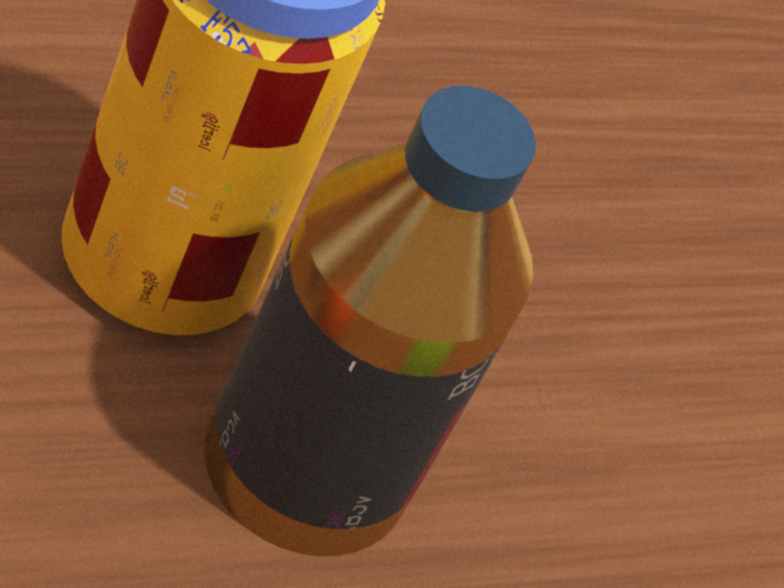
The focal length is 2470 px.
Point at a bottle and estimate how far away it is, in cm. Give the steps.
Position in the image: (377, 330)
Edges: (278, 270), (488, 366)
Apparent size = sqrt((488 - 278)^2 + (366 - 270)^2) = 231 px
Physical size ≈ 6.1 cm
Distance from the camera = focal length * physical size / apparent size = 2470 * 6.1 / 231 = 65.2 cm
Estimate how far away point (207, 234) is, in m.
0.692
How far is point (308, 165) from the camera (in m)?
0.687
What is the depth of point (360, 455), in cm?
66.4
